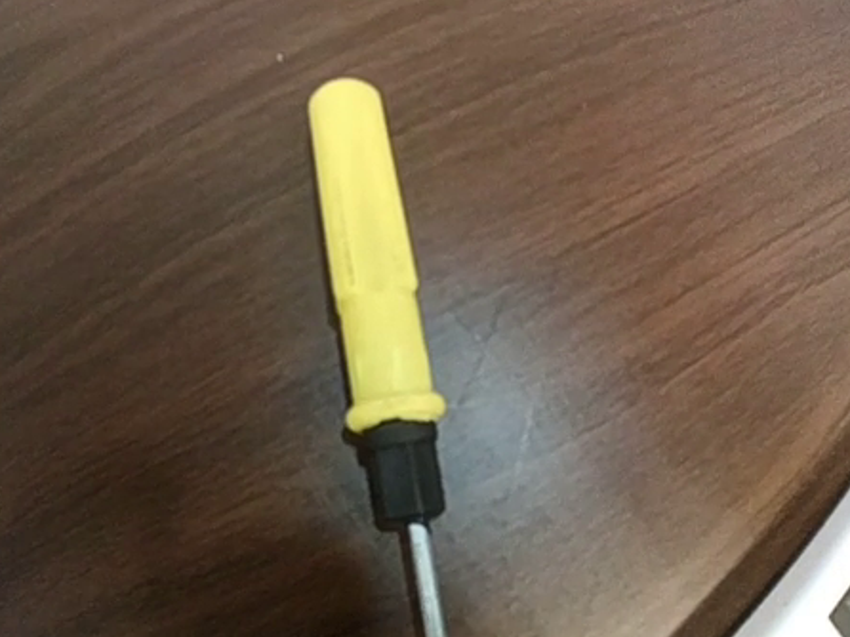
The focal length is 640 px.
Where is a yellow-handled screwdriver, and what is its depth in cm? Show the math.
Pixel: (395, 401)
Edges: (347, 425), (443, 413)
Span in pixels = sqrt((443 - 347)^2 + (425 - 413)^2) = 97 px
Physical span: about 1.8 cm
Distance = focal length * physical span / span in pixels = 640 * 1.8 / 97 = 11.9 cm
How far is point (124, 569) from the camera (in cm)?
12.8
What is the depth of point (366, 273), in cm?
12.4
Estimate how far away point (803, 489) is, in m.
0.131
